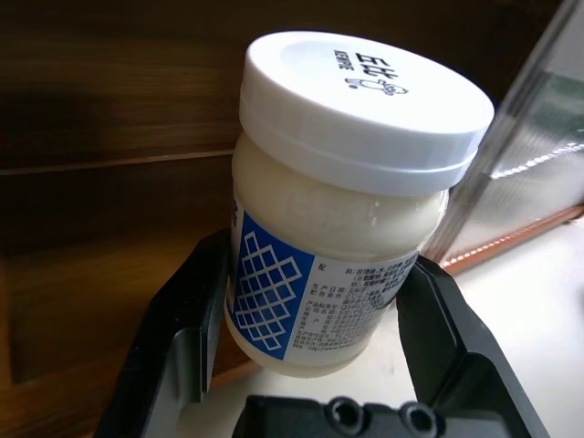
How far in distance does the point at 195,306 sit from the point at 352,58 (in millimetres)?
62

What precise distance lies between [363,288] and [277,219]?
2.6 cm

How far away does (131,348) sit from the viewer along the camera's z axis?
0.063 m

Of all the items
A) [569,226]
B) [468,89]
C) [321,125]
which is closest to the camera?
[321,125]

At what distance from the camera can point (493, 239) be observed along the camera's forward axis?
24.4 centimetres

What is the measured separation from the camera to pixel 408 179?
0.203 feet

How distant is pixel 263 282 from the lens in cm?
8.4

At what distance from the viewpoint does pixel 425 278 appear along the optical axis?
8.7cm

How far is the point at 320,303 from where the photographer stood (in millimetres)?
83

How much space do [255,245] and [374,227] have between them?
0.027m

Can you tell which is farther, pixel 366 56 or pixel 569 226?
pixel 569 226

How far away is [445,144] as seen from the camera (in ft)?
0.196

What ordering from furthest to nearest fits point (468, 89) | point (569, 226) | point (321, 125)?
point (569, 226) > point (468, 89) > point (321, 125)

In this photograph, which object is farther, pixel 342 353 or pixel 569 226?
pixel 569 226

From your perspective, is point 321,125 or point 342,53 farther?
point 342,53

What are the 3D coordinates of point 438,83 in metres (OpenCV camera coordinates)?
(0.032, -0.029, 0.077)

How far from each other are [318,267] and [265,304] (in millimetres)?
21

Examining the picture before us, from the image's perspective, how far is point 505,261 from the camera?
0.752 ft

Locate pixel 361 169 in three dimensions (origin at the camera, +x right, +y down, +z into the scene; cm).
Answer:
(1.2, -0.9, 6.0)

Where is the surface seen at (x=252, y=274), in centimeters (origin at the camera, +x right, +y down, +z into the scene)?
(-0.9, 1.3, 8.6)

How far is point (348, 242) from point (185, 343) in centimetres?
3.7

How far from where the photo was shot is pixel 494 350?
0.069m

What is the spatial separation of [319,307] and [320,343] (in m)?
0.015
